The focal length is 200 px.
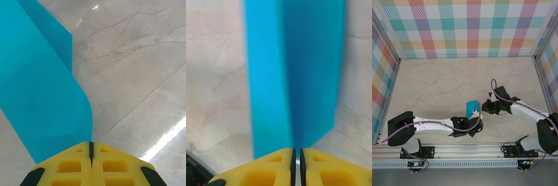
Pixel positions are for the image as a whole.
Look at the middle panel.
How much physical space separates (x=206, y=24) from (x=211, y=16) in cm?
1.5

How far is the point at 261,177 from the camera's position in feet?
0.239

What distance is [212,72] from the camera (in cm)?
28.2

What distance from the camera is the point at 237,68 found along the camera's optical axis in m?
0.236

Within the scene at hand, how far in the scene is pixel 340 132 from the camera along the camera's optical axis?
15.7 centimetres

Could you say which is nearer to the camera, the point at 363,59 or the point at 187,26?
the point at 363,59

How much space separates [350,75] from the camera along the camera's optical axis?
0.445ft

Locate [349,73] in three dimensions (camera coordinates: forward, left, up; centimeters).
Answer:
(13.6, -5.0, 1.4)

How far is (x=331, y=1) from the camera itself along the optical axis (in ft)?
0.398

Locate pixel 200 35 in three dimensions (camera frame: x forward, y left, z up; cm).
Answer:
(27.5, 10.7, 8.0)

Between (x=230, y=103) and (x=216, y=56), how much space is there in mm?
63

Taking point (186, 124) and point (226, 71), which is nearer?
point (226, 71)

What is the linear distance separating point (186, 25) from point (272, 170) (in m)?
0.293

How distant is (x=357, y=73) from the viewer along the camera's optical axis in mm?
132

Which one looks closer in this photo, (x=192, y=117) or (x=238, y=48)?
(x=238, y=48)

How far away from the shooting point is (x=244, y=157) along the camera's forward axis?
11.41 inches

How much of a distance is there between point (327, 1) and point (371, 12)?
28 mm
